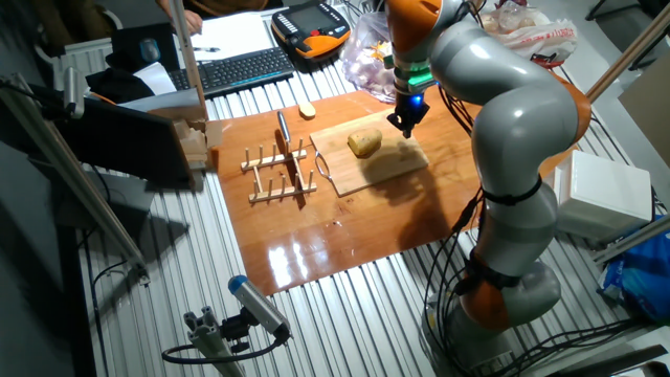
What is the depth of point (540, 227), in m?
0.878
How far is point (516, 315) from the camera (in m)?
0.952
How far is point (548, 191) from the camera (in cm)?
86.3
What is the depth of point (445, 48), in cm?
93.1
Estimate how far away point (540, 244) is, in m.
0.898
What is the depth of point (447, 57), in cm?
92.6
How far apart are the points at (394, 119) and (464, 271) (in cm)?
45.7
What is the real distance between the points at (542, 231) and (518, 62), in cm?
31.8
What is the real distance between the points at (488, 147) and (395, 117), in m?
0.490
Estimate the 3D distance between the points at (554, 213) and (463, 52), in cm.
34.4
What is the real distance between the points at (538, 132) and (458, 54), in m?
0.229
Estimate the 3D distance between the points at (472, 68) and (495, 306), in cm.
46.7
